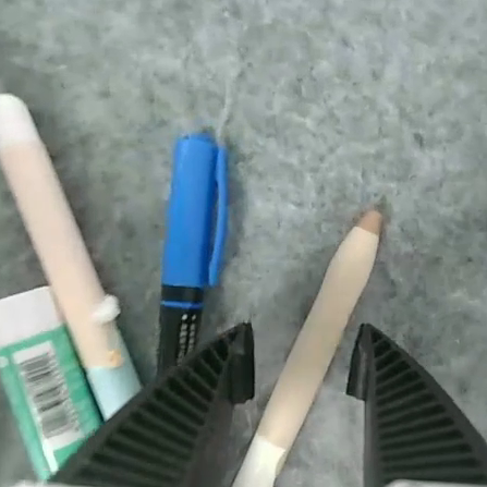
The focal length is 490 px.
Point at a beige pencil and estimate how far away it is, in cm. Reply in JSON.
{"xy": [319, 316], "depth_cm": 13.9}
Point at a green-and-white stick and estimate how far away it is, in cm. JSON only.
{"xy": [32, 372], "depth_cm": 13.4}
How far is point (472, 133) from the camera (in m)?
0.134
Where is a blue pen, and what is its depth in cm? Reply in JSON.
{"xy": [195, 233], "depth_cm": 13.6}
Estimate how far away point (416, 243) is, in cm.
13.6
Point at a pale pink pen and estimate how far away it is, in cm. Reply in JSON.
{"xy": [48, 217], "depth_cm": 14.0}
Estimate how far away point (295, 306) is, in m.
0.141
